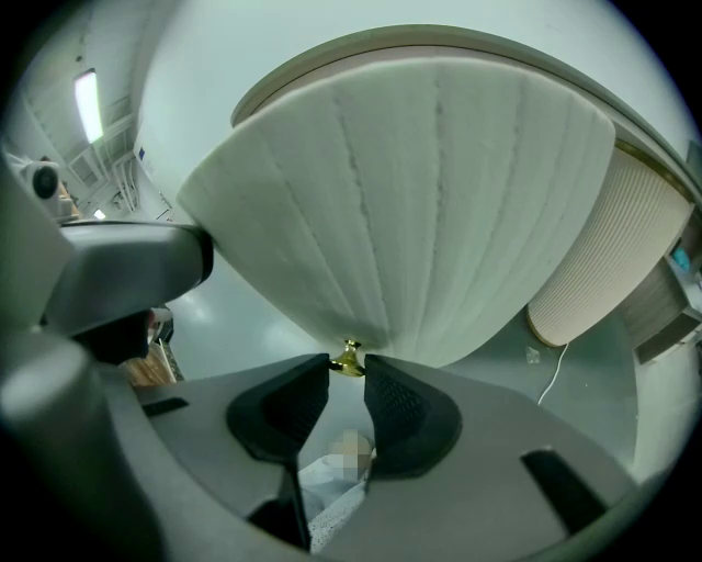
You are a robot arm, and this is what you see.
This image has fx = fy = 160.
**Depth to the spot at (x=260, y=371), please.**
7.2 centimetres.

